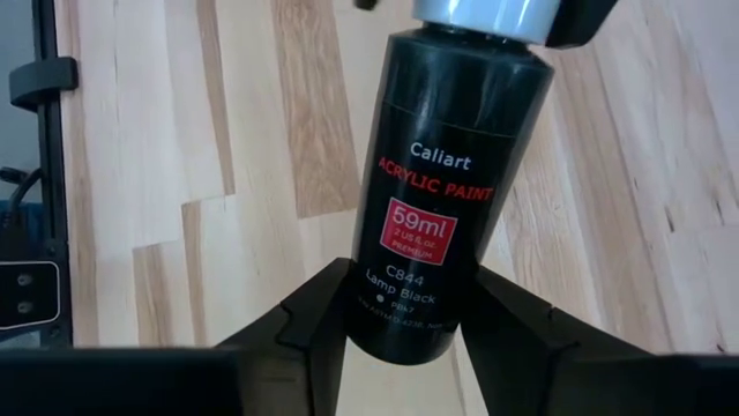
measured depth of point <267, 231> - 261 mm
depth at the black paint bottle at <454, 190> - 72 mm
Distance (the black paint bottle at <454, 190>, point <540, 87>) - 24 mm
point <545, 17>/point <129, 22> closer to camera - point <545, 17>
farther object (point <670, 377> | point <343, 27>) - point <343, 27>
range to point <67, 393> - 36 mm
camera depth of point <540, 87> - 67 mm
